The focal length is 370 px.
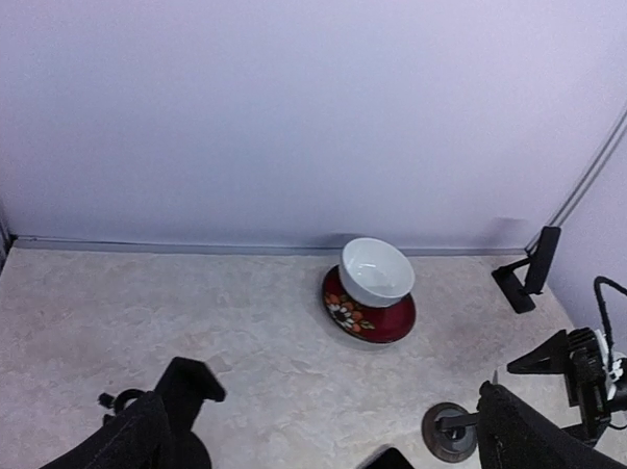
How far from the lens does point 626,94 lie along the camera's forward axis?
0.565 m

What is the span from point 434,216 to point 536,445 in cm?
66.2

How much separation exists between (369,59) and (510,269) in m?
0.551

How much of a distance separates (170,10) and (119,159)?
21.3 cm

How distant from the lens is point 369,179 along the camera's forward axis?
1.919ft

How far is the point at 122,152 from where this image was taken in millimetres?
444

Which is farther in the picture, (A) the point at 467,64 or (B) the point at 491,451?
(A) the point at 467,64

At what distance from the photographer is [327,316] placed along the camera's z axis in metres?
0.543

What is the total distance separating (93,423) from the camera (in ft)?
1.078

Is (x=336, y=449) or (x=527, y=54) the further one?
(x=527, y=54)

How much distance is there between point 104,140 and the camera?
0.423 meters

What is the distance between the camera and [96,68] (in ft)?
1.161

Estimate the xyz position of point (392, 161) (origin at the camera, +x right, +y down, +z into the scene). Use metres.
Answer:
(0.125, -0.116, 0.570)

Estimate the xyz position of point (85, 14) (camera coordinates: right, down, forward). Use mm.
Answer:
(-255, -245, 304)

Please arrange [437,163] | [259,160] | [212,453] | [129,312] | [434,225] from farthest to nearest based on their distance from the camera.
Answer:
[434,225] → [437,163] → [259,160] → [129,312] → [212,453]

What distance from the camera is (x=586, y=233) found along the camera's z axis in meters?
0.741

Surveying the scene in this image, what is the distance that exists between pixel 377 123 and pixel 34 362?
0.570 meters

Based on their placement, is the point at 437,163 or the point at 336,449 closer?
the point at 336,449

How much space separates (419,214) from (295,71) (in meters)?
0.370

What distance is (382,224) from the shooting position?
67.0cm

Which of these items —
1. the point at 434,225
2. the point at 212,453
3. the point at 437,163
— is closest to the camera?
the point at 212,453

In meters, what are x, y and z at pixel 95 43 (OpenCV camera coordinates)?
(-0.252, -0.219, 0.332)

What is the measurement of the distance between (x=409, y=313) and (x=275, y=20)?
0.467 metres
